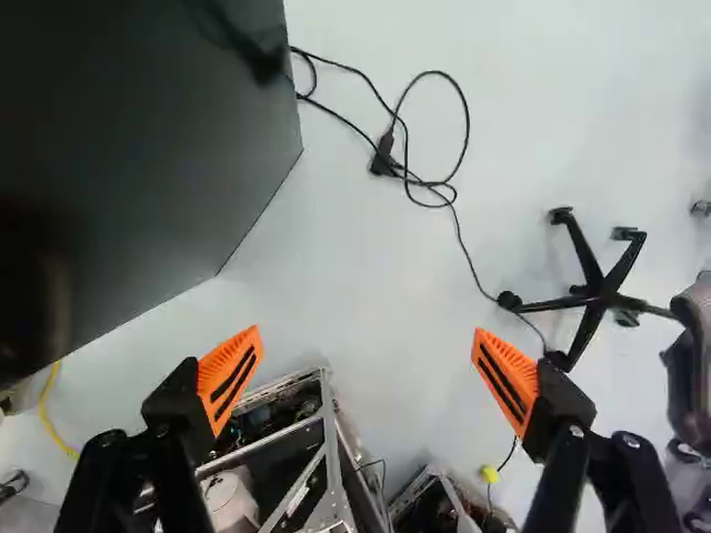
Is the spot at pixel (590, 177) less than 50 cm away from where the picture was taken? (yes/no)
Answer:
no
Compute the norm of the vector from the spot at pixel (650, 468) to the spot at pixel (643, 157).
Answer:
150.0 cm
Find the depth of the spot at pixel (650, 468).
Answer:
8.7 cm
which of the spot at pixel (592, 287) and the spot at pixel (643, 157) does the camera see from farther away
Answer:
the spot at pixel (643, 157)
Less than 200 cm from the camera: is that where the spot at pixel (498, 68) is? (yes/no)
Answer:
yes
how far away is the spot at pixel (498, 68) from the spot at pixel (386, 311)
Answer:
88.6 cm
